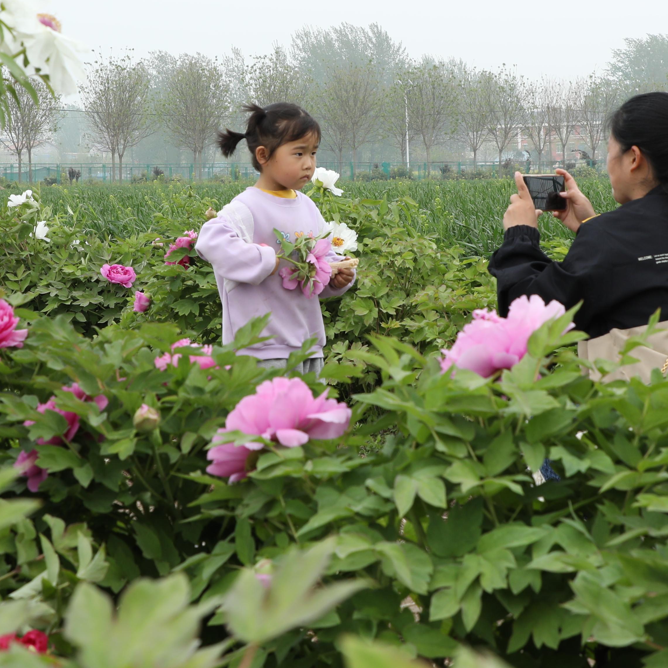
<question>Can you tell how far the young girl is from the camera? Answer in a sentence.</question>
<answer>The estimated depth of the young girl from the camera is 3.82 m.</answer>
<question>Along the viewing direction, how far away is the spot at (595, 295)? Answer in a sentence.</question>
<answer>The spot at (595, 295) appears at a camera distance of 2.78 m.</answer>
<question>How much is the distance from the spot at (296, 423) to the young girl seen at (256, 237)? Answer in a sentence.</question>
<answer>The straight-line distance between the spot at (296, 423) and the young girl seen at (256, 237) is 1.98 m.</answer>
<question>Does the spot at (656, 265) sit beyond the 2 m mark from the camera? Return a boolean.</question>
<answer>true</answer>
